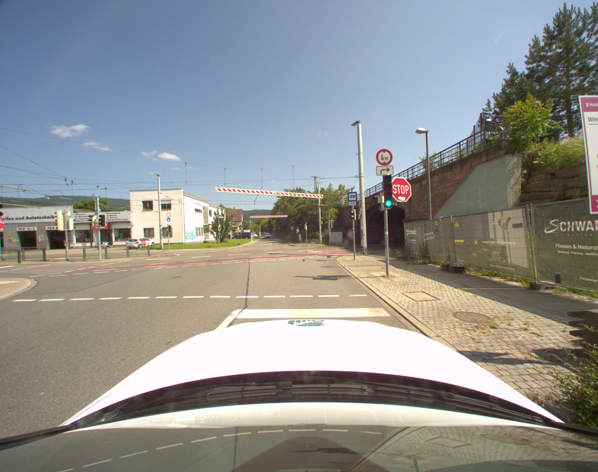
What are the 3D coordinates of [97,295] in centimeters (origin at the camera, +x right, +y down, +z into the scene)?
(-563, 163, 611)

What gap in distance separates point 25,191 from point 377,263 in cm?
3252

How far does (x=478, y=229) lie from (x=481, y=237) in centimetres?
26

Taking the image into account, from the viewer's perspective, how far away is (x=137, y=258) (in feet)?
53.9

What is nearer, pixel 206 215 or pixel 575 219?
pixel 575 219

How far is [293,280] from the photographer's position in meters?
7.78

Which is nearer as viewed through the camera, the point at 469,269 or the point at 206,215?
the point at 469,269

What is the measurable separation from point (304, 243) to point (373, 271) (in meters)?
26.5

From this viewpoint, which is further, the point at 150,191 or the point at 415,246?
the point at 150,191

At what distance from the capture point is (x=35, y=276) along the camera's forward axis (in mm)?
9696

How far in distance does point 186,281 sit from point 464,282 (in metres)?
8.73

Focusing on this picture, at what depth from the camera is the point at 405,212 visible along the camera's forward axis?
19.4m

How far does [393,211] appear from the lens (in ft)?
113

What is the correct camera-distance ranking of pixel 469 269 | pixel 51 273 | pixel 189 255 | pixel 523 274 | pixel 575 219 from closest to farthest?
1. pixel 575 219
2. pixel 523 274
3. pixel 469 269
4. pixel 51 273
5. pixel 189 255

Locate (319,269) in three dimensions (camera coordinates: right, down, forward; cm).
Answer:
(77, 159, 1023)

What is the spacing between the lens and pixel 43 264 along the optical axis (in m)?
14.4

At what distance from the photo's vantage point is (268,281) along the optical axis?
766cm

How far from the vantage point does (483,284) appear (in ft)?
19.4

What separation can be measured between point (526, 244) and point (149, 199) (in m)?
42.1

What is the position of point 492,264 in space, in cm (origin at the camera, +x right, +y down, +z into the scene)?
(555, 86, 655)

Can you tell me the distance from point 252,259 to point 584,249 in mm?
13695

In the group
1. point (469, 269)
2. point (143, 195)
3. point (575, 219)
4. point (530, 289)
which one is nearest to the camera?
point (575, 219)

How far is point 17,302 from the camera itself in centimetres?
551
